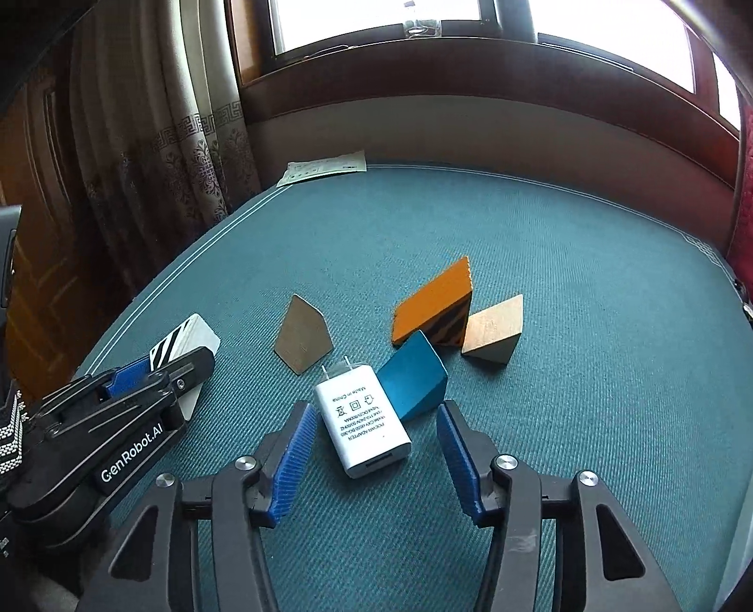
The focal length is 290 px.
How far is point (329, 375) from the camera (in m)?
0.156
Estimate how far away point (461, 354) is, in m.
0.157
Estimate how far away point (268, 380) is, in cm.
15.9
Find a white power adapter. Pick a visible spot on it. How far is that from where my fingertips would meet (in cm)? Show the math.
Where the fingertips would meet: at (380, 411), depth ≈ 12.9 cm
White power adapter: at (370, 438), depth ≈ 10.9 cm
Forward = object depth − fingertip depth = 10.9 − 12.9 = -2.0 cm
Right of the fingertips ≈ -0.4 cm
Down from the fingertips ≈ 0.6 cm
Total distance = √(forward² + right² + down²) = √((-2.0)² + (-0.4)² + 0.6²) = 2.1 cm
